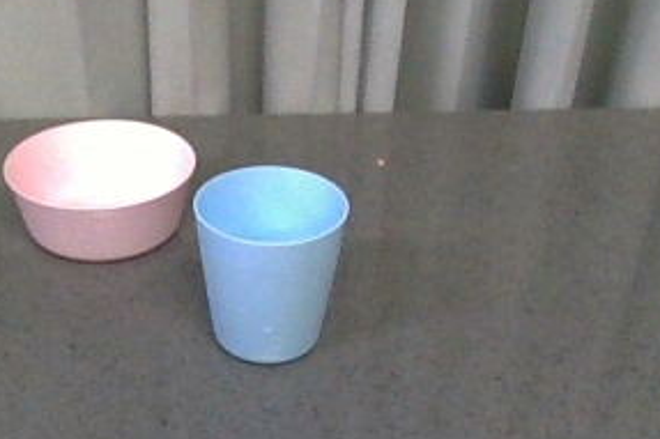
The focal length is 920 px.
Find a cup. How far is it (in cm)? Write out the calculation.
Pixel: (270, 219)
Edge pixels: (271, 166), (271, 362)
Size in the image = 362 - 166 = 196 px
True size ≈ 10.4 cm
Distance from the camera = focal length × true size / size in the image = 920 × 10.4 / 196 = 48.8 cm
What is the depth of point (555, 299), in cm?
52.0
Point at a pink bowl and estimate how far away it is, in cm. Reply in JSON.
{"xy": [97, 185], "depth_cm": 62.4}
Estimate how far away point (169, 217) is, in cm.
55.7
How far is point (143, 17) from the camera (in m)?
0.699
